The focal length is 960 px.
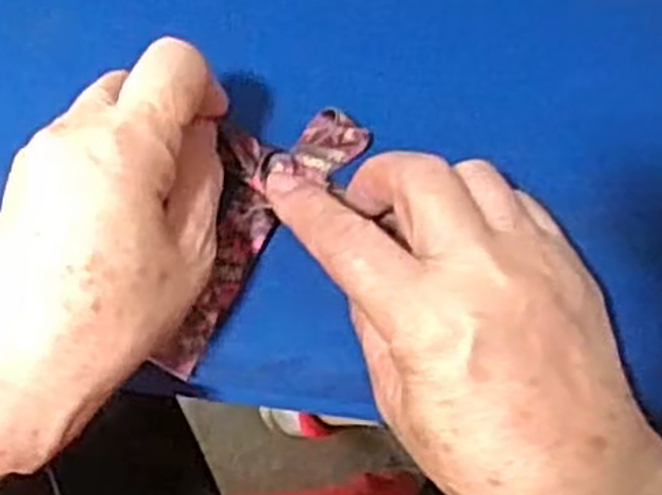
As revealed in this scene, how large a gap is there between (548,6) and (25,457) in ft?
0.947

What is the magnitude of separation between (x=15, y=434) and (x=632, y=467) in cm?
20.0

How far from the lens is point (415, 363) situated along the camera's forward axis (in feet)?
1.059

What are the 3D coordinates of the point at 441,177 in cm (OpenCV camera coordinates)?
(3.9, -2.5, 34.2)

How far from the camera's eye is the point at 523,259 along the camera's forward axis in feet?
1.098

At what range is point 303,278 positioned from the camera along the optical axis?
383 millimetres

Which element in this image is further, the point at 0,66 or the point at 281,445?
the point at 281,445

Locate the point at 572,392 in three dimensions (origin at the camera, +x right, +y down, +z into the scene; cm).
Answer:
(8.0, 4.8, 32.8)

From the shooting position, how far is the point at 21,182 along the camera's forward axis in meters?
0.321

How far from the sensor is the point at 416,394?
329 millimetres

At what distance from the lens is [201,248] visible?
331mm

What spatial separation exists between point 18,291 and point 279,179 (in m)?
0.119

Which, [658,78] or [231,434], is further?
[231,434]

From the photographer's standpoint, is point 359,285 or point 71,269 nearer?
point 71,269

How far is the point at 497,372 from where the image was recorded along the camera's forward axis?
0.320 metres

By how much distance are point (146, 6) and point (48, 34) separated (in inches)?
1.74

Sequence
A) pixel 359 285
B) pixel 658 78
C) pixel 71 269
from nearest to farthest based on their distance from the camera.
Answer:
pixel 71 269
pixel 359 285
pixel 658 78

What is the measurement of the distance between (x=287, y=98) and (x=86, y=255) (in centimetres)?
13.7

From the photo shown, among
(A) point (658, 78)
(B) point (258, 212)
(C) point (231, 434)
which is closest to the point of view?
(B) point (258, 212)

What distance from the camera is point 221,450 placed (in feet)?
3.520

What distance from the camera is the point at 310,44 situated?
412 mm

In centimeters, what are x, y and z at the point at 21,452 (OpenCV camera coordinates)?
(-9.7, 6.4, 29.6)

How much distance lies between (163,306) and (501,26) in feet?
0.673
